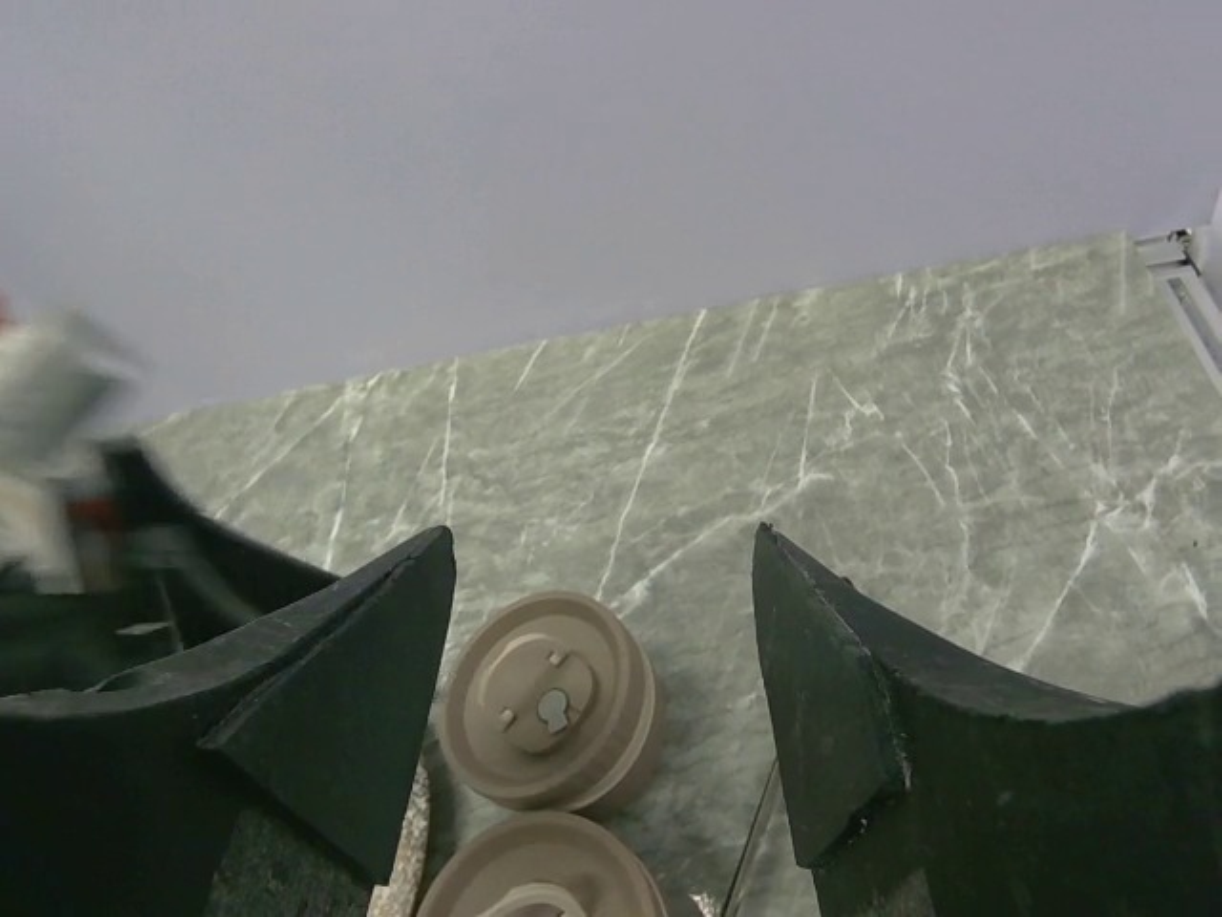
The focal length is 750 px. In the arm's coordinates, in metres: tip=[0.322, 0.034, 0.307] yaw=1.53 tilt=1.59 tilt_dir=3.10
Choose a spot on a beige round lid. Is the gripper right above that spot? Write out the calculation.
Beige round lid: pixel (554, 698)
Where the gripper would land: (815, 876)
Gap right in the picture ≈ -0.112 m
Gap up in the picture ≈ 0.074 m
Picture right, in the arm's axes = (cos(yaw), sin(yaw)) = (cos(1.53), sin(1.53)) = (0.041, 0.999)
Picture up, in the arm's axes = (-sin(yaw), cos(yaw)) = (-0.999, 0.041)
Move = gap right * picture right + gap up * picture up = -0.112 * (0.041, 0.999) + 0.074 * (-0.999, 0.041) = (-0.079, -0.109) m
Target = tip + move = (0.322, 0.034) + (-0.079, -0.109) = (0.243, -0.075) m
Length of the move = sqrt((-0.079)^2 + (-0.109)^2) = 0.135 m
Lined up (within 0.02 m)? 0.135 >= 0.02, so no
